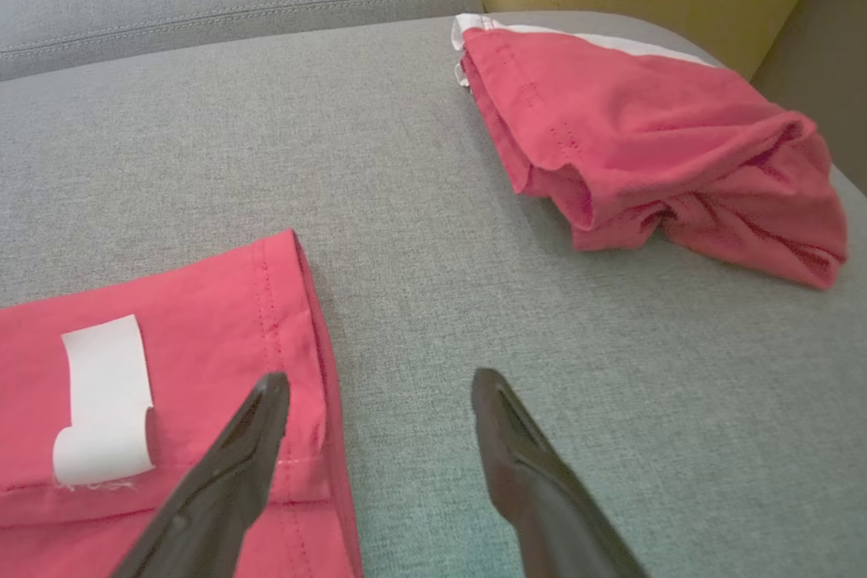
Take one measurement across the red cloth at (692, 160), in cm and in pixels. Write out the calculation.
True size ≈ 13.2 cm
Edge pixels: (488, 128), (828, 182)
Apparent size = √((828 − 488)² + (182 − 128)²) = 344 px
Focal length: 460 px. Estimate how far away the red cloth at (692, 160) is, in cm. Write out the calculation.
Distance = focal length × true size ÷ apparent size = 460 × 13.2 ÷ 344 = 17.7 cm
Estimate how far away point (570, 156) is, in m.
0.167
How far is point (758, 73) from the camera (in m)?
0.517
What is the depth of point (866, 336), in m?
0.179
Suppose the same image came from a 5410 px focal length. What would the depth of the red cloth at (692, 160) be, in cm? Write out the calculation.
Distance = focal length × true size ÷ apparent size = 5410 × 13.2 ÷ 344 = 207.6 cm
